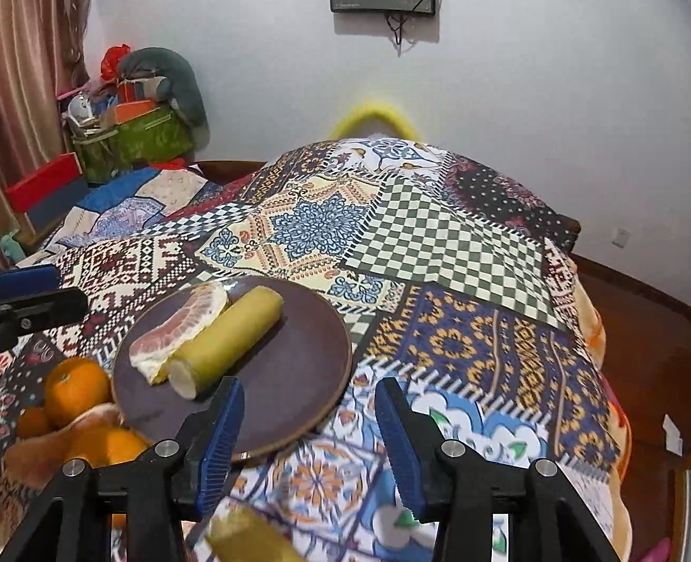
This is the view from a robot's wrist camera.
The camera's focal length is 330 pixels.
### Which has the larger distance to the camera, the patchwork cloth at x=449, y=253 or the point at x=381, y=32?
the point at x=381, y=32

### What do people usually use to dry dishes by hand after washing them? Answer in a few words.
A dish towel

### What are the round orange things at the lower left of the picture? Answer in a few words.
Orange citrus fruits

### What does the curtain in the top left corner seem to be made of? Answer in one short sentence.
It seems to be made of fabric.

### Less than 1.9 m between the lens and the point at x=202, y=34? Yes or no?
yes

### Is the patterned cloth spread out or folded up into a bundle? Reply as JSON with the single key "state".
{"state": "spread out"}

### How big is the depth gap between the point at x=50, y=227 and the plate at x=311, y=338, in metres?
0.48 m

